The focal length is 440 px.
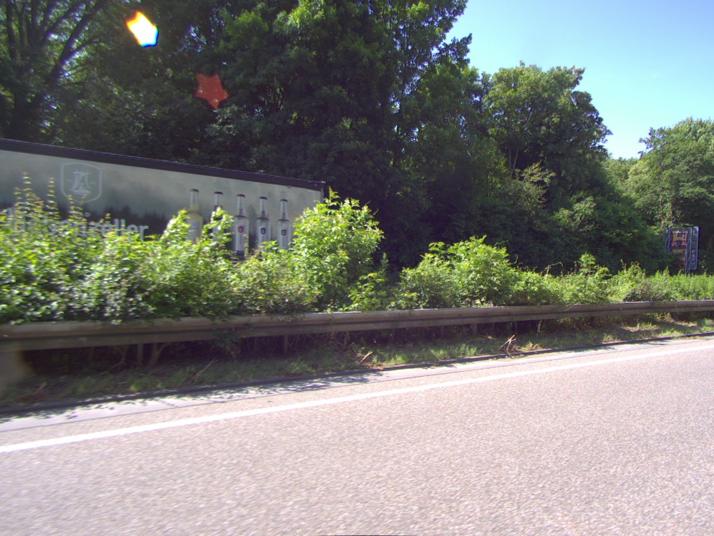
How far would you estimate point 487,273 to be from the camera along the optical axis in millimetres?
8886

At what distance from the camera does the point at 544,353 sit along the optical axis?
7943 mm

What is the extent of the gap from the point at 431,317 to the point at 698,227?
5765 centimetres

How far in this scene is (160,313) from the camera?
576 cm

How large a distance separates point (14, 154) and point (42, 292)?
7682 millimetres

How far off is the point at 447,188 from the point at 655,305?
21.4 m

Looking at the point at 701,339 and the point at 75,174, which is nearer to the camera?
the point at 701,339

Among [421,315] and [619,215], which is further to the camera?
[619,215]

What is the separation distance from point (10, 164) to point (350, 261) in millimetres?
8821

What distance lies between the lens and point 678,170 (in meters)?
46.7

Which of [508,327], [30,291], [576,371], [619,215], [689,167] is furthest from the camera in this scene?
[689,167]

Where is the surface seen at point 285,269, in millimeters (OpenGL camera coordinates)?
(-1179, -17, -7316)

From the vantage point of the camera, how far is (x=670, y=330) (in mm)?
10900

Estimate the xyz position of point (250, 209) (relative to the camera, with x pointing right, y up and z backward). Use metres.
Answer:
(-3.28, 1.73, -13.64)

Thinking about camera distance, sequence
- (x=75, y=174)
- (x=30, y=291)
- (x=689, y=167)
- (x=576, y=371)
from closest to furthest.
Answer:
(x=30, y=291) → (x=576, y=371) → (x=75, y=174) → (x=689, y=167)

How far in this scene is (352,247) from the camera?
8117 millimetres

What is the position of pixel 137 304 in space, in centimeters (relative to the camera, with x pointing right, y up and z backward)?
(-276, -45, -560)

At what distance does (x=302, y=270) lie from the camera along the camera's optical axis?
751 cm

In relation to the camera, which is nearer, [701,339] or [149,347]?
[149,347]

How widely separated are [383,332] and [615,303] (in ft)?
22.0

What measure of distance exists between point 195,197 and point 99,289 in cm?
788

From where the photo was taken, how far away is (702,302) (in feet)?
42.7

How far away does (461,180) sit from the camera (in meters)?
29.8
